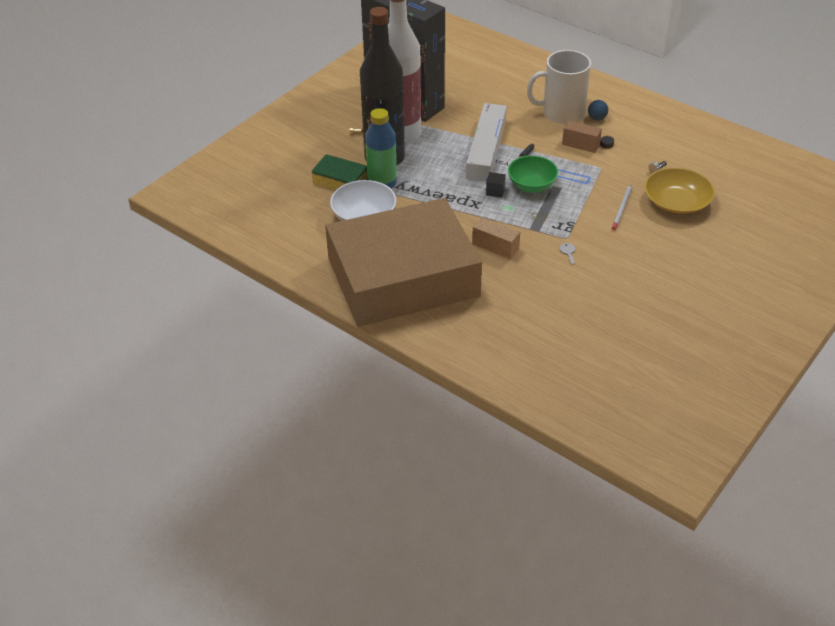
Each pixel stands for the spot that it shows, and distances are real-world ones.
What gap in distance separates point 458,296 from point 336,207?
0.304 metres

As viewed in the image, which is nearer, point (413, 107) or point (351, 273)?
point (351, 273)

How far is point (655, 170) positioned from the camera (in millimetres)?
2009

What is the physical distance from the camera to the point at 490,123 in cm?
207.4

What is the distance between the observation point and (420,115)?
2.082m

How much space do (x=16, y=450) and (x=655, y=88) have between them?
2393 millimetres

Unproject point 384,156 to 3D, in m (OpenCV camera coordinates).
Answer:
(-0.059, -0.275, 1.942)

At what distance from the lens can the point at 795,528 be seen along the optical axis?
8.369 feet

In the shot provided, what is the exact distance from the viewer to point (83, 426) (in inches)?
109.83

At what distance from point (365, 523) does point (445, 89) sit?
102.0cm

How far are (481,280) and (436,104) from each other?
20.32 inches

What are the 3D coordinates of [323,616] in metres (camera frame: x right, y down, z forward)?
(-0.206, 0.661, 2.407)

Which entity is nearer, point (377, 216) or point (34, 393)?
point (377, 216)

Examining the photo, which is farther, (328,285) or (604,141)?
(604,141)

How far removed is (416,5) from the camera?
6.644 feet

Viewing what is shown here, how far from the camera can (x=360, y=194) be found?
6.460 feet

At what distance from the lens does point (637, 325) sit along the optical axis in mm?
1750
